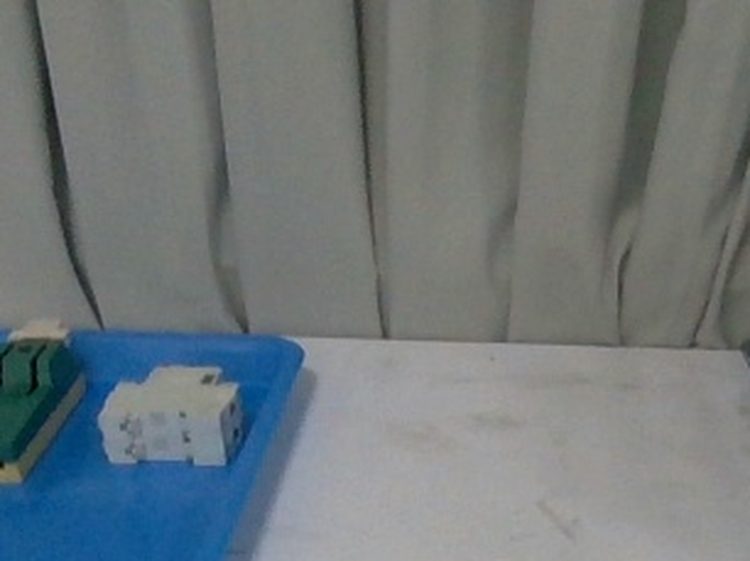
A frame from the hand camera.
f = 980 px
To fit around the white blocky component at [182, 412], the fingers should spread 8 centimetres.
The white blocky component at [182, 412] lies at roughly 60 centimetres from the camera.
